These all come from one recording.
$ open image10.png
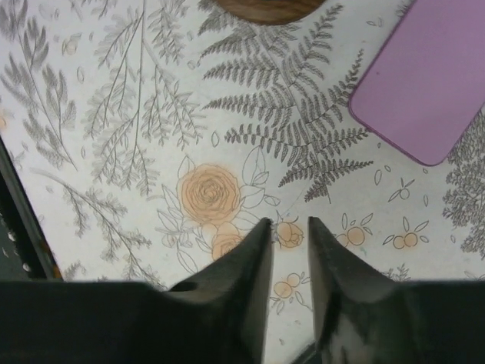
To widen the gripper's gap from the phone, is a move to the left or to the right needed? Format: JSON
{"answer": "left"}

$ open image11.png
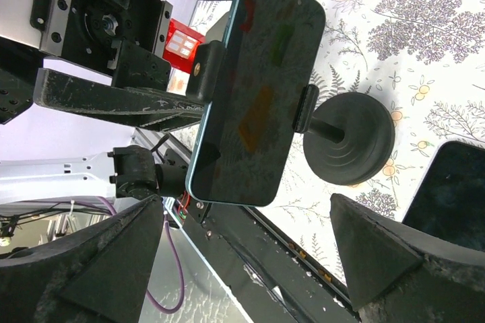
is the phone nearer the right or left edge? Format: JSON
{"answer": "right"}

